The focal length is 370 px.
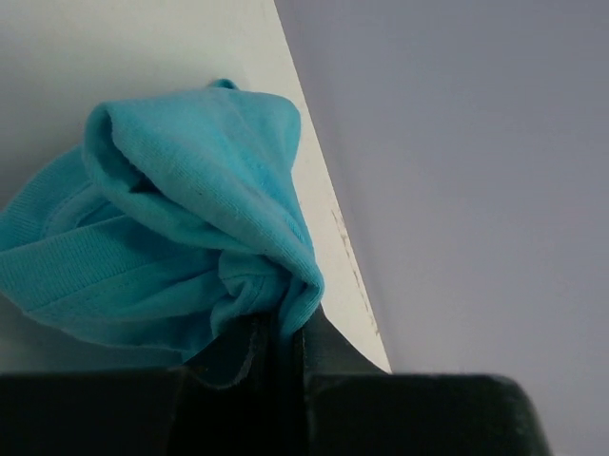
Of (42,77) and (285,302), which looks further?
(42,77)

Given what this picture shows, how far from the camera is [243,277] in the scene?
0.10m

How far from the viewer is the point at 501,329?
21.83 inches

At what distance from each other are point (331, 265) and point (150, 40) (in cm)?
28.4

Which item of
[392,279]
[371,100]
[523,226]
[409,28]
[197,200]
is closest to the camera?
[197,200]

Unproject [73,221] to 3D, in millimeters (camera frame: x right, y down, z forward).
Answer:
(-61, -2, 95)

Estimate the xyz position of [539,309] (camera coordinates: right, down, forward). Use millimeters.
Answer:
(310, 106, 498)

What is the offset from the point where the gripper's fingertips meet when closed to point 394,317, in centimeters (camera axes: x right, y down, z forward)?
(14.8, 12.0, 47.0)

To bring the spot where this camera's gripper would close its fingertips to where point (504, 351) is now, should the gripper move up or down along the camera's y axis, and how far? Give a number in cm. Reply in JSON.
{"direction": "down", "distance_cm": 17.1}

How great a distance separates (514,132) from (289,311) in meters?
0.33

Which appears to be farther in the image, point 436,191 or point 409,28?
point 436,191

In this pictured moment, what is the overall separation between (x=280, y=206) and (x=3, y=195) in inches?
4.08

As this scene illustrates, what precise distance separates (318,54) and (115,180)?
302 mm

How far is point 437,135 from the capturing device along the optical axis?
14.41 inches

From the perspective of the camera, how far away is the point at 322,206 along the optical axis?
1.274ft

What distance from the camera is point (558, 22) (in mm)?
273

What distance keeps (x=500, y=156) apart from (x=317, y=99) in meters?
0.19

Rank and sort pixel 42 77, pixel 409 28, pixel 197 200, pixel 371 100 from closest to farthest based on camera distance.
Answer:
pixel 197 200
pixel 42 77
pixel 409 28
pixel 371 100

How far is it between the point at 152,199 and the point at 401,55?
29.9cm

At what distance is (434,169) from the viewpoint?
0.39m

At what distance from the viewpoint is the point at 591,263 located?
41.8 centimetres

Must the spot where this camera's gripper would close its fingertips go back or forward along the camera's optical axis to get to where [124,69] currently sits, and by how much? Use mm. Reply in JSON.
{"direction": "forward", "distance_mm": 25}

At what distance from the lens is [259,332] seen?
0.313ft

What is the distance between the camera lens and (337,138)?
0.40 m

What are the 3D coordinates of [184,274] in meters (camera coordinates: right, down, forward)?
(-0.036, 0.012, 0.104)

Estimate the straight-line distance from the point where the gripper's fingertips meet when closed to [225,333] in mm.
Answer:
52

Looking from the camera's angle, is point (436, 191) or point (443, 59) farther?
point (436, 191)
